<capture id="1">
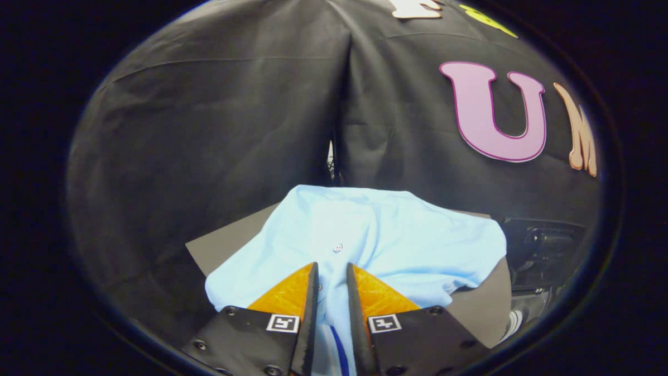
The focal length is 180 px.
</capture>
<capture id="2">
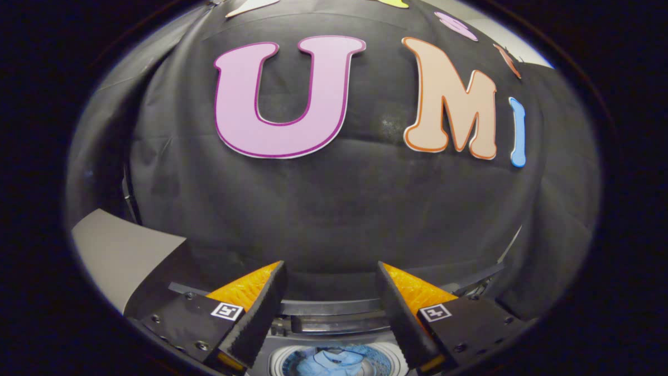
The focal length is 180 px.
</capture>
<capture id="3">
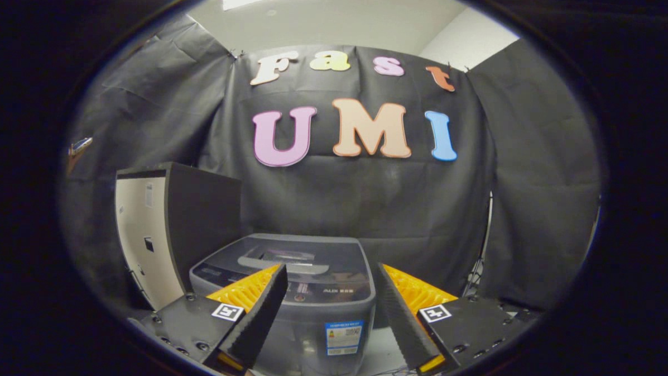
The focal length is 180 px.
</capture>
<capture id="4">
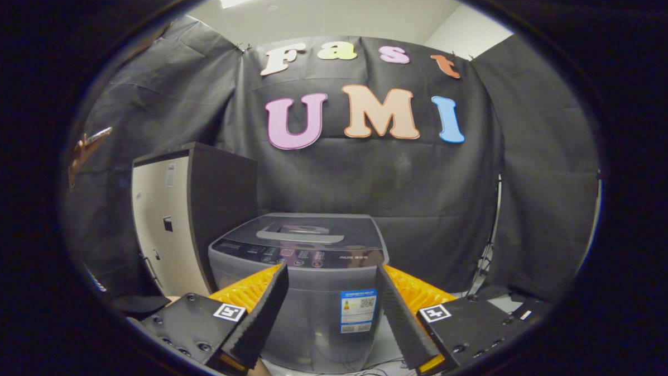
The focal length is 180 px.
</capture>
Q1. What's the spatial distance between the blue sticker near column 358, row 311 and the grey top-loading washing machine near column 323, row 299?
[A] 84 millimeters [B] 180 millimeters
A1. A

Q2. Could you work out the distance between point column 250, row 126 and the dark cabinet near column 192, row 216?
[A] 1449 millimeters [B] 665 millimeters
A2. B

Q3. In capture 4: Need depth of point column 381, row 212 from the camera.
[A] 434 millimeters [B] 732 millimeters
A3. B

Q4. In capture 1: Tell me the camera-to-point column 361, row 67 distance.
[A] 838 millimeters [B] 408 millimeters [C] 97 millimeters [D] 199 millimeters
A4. B

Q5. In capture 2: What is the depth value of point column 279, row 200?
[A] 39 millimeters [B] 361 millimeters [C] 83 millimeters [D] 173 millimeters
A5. B

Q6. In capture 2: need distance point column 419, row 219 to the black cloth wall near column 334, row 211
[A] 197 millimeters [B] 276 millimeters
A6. A

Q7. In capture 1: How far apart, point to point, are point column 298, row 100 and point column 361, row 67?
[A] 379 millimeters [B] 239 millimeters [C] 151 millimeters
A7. B

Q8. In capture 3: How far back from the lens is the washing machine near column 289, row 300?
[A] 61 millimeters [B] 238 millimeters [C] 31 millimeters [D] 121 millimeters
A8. B

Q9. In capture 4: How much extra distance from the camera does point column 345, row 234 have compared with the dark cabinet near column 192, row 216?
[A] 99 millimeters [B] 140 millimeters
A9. B

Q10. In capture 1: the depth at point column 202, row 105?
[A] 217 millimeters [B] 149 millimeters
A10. A

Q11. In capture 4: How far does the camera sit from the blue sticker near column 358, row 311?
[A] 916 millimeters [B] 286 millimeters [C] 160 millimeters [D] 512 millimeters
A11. B

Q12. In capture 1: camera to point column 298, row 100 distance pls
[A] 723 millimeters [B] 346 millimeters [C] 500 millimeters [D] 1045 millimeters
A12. B

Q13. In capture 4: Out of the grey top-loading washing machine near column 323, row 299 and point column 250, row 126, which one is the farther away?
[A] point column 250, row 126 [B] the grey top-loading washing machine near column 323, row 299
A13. A

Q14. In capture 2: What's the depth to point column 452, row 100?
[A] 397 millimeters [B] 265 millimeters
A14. B

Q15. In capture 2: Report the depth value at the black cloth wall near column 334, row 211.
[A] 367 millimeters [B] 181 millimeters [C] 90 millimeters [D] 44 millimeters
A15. A

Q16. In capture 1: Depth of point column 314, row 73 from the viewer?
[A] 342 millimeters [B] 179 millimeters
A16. A

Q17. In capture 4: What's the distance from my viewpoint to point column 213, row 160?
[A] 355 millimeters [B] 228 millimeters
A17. A

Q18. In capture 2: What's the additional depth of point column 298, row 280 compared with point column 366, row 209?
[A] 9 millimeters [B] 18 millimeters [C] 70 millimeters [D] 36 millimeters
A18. C

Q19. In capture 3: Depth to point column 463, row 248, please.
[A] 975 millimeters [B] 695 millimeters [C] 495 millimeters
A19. B

